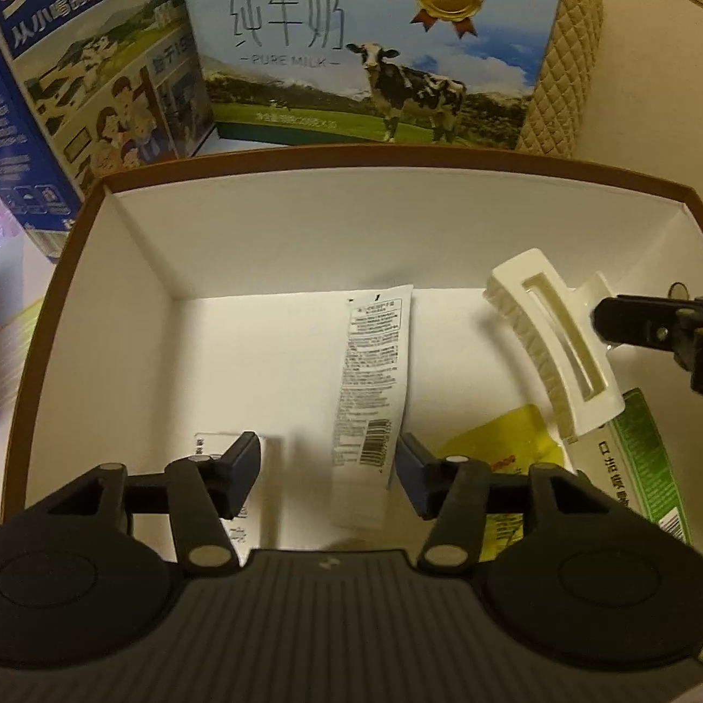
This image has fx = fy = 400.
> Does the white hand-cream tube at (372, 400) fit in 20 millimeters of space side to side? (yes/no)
No.
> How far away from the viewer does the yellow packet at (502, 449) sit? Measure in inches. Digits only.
7.8
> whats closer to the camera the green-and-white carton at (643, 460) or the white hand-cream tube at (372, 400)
green-and-white carton
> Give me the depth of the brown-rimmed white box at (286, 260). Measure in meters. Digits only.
0.231
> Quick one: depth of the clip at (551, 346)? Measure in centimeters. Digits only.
15.4
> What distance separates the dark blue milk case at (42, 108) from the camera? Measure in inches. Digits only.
6.0
